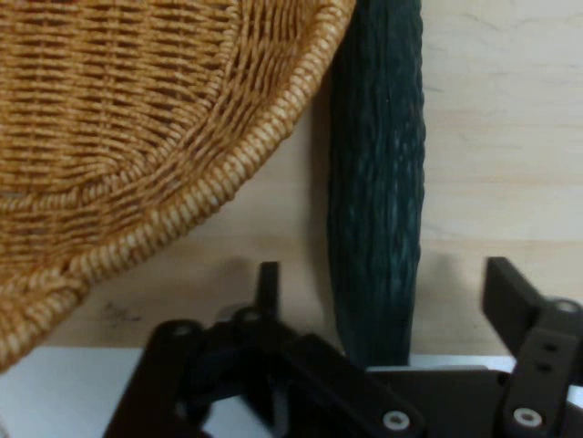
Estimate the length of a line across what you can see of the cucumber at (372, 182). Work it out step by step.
True size ≈ 3.4 cm
Edges: (329, 181), (423, 184)
Size in the image = √((423 - 329)² + (184 - 181)²) = 94 px
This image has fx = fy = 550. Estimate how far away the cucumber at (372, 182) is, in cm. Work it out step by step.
Distance from the camera = focal length × true size / size in the image = 550 × 3.4 / 94 = 19.9 cm
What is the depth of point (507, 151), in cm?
22.4
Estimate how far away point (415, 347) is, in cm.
21.1
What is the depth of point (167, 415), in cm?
10.2
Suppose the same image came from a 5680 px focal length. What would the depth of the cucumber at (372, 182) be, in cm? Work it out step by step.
Distance from the camera = focal length × true size / size in the image = 5680 × 3.4 / 94 = 205.4 cm
